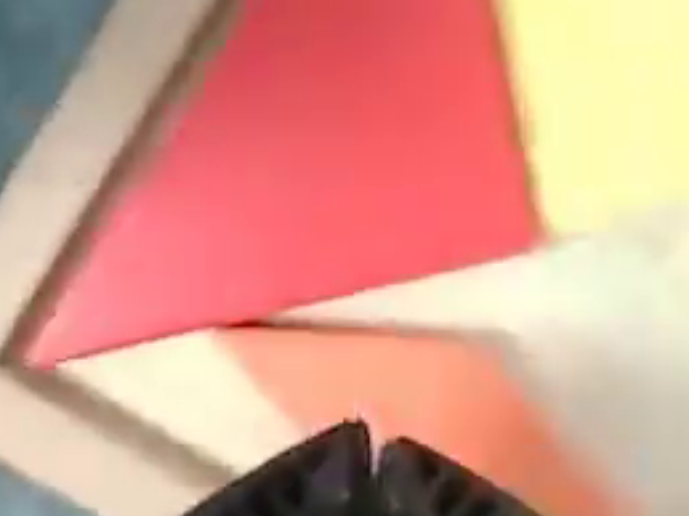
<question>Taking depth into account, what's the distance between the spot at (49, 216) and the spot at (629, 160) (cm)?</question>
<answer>7.7 centimetres</answer>
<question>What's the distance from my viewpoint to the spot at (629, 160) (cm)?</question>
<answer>15.8 centimetres</answer>
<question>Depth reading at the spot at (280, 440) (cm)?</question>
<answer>16.6 centimetres</answer>
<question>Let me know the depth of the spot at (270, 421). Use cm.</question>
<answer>16.6 centimetres</answer>
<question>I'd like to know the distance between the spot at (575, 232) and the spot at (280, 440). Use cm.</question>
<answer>4.9 centimetres</answer>
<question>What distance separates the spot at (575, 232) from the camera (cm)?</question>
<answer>16.0 centimetres</answer>
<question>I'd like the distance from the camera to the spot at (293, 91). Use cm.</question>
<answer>15.9 centimetres</answer>
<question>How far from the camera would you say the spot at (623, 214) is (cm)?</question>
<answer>16.0 centimetres</answer>
